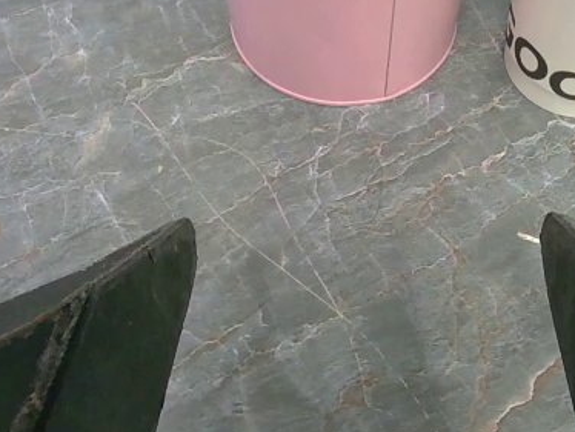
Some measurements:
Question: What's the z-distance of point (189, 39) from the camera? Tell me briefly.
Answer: Estimated at 27.9cm.

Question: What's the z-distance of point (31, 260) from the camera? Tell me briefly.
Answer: Estimated at 23.9cm.

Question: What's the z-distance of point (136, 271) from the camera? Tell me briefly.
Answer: Estimated at 11.9cm.

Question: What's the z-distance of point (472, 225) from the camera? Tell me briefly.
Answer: Estimated at 22.7cm.

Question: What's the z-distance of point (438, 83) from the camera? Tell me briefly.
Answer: Estimated at 25.7cm.

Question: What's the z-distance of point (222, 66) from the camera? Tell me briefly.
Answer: Estimated at 27.1cm.

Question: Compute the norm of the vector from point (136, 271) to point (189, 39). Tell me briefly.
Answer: I get 18.6cm.

